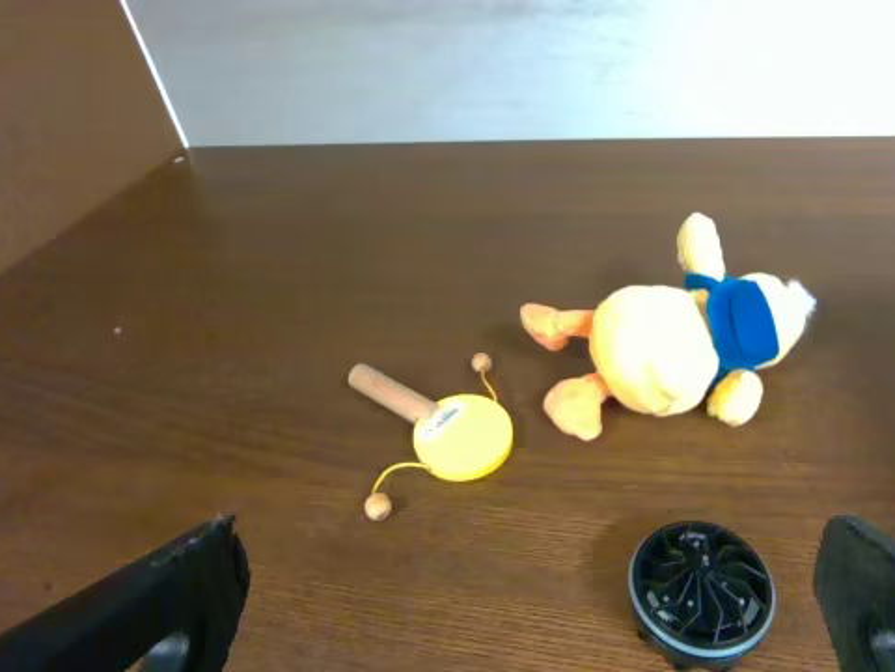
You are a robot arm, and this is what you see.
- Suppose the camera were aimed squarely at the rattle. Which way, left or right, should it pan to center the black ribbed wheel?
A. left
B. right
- B
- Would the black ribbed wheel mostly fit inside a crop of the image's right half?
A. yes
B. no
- A
